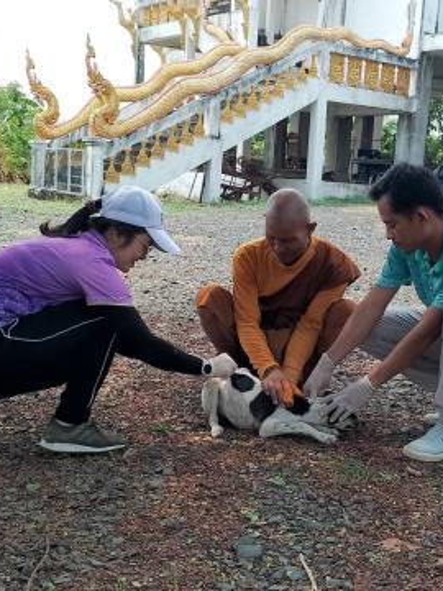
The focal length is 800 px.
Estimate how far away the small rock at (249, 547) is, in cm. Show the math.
Edge pixels: (234, 547), (263, 547)
Real size: about 8.3 cm
Apparent size = 263 - 234 = 29 px
Depth = focal length * real size / apparent size = 800 * 8.3 / 29 = 229.0 cm
